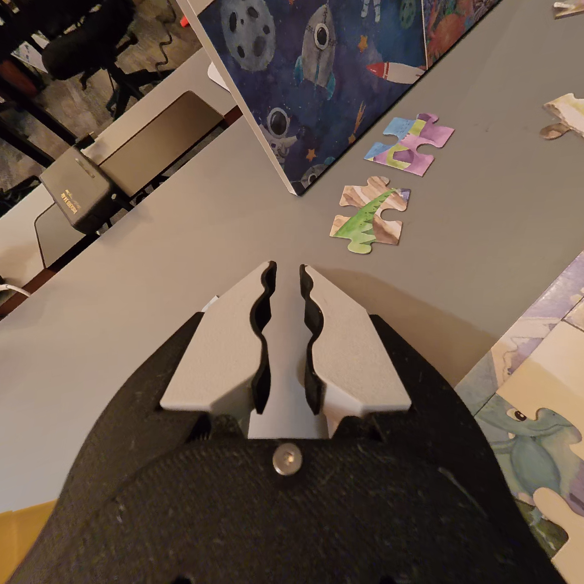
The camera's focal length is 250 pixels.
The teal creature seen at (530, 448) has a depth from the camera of 110 mm.
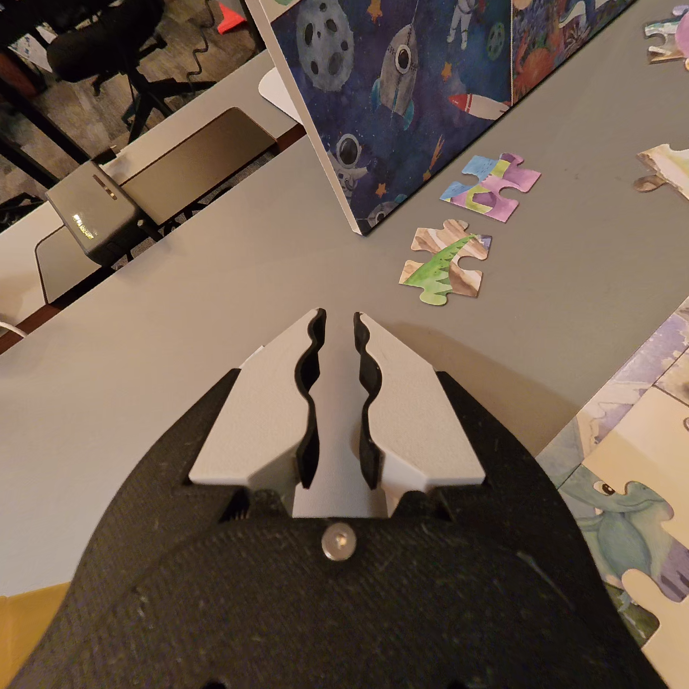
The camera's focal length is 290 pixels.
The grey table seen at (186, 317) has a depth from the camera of 216 mm.
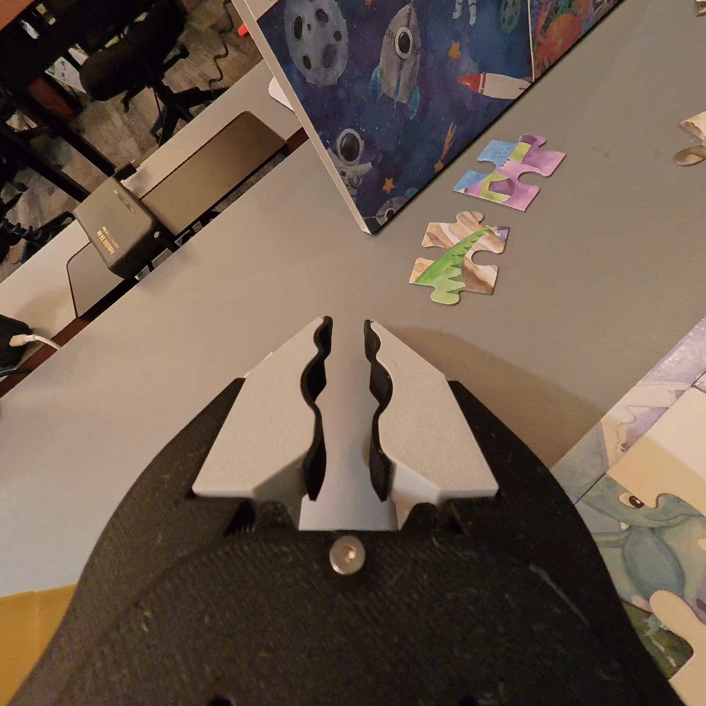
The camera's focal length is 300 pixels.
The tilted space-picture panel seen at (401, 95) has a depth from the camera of 163 mm.
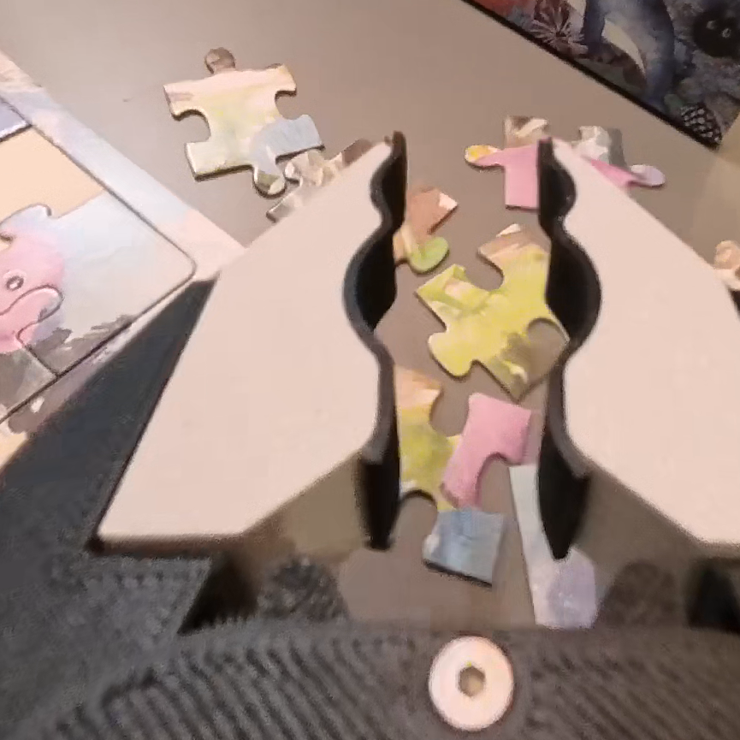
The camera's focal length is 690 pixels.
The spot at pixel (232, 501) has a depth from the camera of 74 mm.
